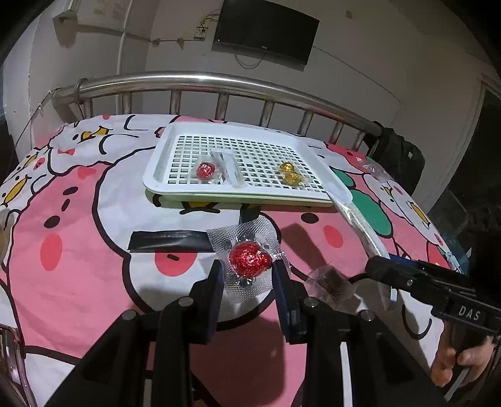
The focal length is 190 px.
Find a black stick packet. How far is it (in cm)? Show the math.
Position in the image: (171, 241)
Edges: (170, 230), (171, 253)
Span in pixels = √((171 - 170)² + (253 - 230)²) = 23 px
Real span ≈ 2.3 cm
Depth = focal length · real span / span in pixels = 190 · 2.3 / 23 = 19.0 cm
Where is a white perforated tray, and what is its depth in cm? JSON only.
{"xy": [163, 157], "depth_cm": 26.7}
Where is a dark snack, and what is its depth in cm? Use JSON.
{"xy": [330, 283], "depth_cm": 18.3}
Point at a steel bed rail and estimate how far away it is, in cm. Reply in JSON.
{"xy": [219, 80], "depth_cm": 41.6}
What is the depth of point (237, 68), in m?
1.166
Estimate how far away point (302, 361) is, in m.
0.130
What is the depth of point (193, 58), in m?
1.039
